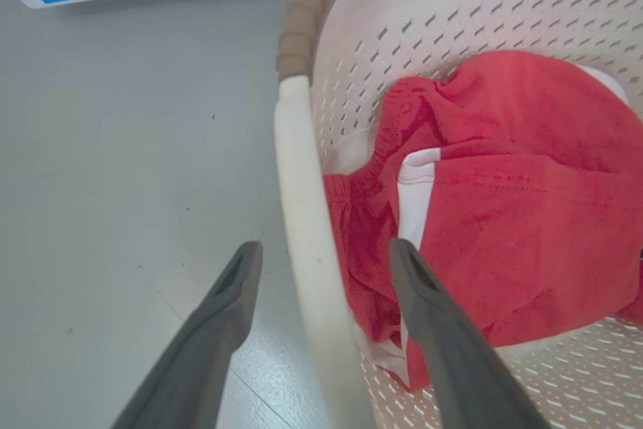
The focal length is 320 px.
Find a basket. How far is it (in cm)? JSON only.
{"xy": [630, 386], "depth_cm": 16.7}
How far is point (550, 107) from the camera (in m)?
0.185
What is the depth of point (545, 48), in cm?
19.7
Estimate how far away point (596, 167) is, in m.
0.183
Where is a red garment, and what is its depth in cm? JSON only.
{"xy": [540, 205], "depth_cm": 15.9}
